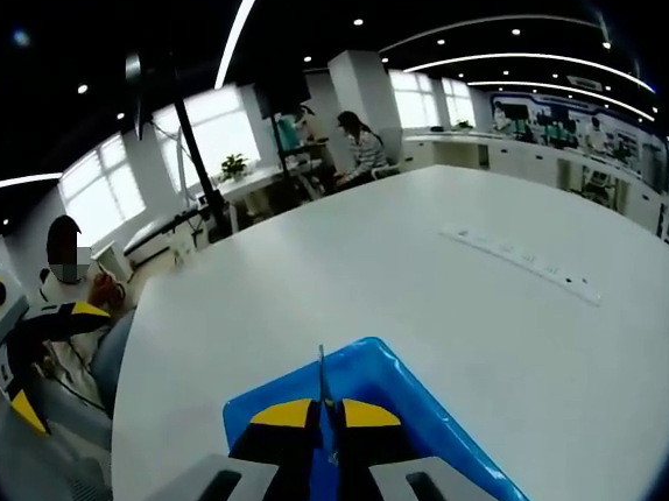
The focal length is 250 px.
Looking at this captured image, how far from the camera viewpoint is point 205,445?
14.4cm

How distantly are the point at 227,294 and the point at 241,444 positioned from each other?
0.35 metres

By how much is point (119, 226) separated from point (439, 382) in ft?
15.26

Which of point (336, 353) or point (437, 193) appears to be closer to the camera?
point (336, 353)

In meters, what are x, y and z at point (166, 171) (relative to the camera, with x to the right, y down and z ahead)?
(-2.699, -1.386, 3.193)

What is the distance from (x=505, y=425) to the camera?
11.5 cm

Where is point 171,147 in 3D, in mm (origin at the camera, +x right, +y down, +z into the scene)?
(-2590, -1788, 3125)

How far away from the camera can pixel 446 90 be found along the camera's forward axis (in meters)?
4.75

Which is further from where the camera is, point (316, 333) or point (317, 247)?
point (317, 247)

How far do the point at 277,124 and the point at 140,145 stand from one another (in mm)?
3104

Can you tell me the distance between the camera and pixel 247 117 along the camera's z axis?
3612 millimetres

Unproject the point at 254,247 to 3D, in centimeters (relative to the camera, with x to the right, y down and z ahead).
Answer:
(-17.7, -0.9, 52.8)

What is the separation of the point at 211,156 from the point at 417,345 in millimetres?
4253

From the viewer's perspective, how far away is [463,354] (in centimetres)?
18.9

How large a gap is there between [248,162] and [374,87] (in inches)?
95.71

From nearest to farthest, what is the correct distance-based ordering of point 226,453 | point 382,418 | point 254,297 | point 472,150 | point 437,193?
point 382,418
point 226,453
point 254,297
point 437,193
point 472,150

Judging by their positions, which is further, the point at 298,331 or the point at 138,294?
the point at 138,294

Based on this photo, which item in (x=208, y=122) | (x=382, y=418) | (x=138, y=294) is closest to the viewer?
(x=382, y=418)

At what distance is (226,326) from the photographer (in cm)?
29.6

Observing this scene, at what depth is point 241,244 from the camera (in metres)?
0.57

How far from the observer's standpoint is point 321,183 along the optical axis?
2520 millimetres

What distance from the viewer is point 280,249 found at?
1.579ft

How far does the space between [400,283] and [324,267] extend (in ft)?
0.42
